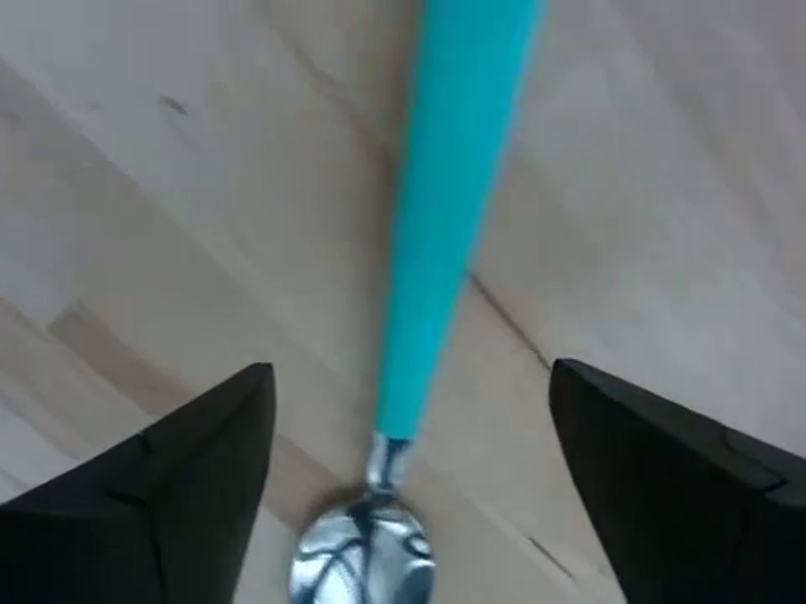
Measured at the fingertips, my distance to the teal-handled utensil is 0.055 m.
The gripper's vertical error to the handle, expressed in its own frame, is 0.065 m up.
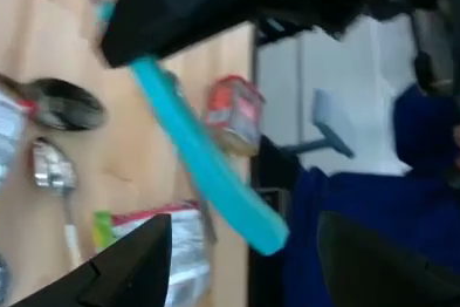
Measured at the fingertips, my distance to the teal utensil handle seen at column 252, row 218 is 0.022 m.
